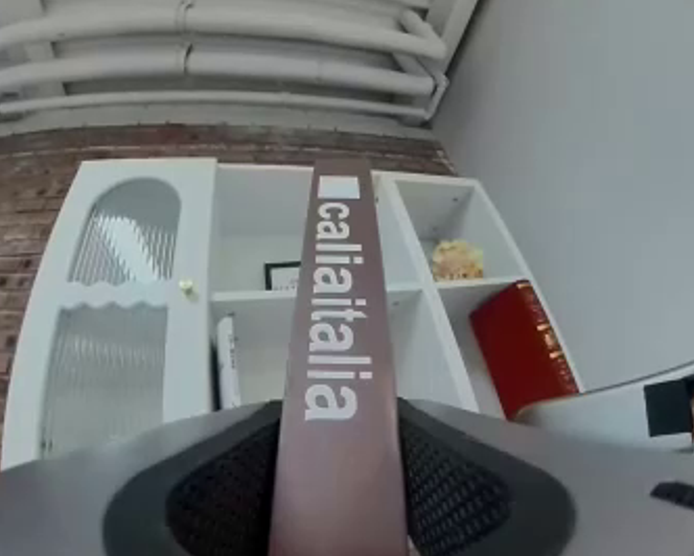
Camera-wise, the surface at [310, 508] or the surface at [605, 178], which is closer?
The surface at [310, 508].
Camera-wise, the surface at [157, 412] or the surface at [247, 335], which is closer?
The surface at [157, 412].
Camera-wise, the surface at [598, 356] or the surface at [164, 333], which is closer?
The surface at [164, 333].
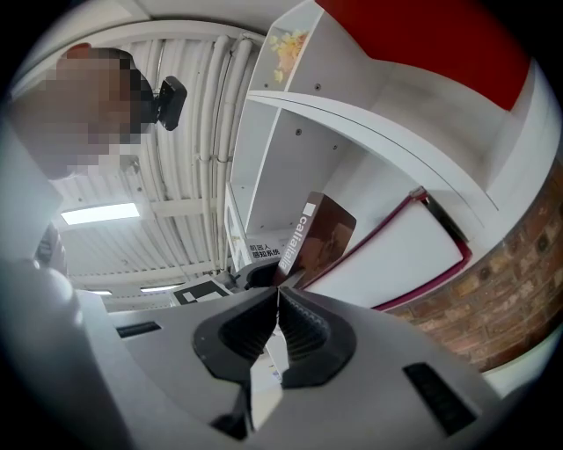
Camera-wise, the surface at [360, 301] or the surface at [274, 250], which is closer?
The surface at [360, 301].
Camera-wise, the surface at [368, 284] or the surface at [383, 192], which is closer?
The surface at [368, 284].
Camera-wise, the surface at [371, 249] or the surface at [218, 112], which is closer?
The surface at [371, 249].
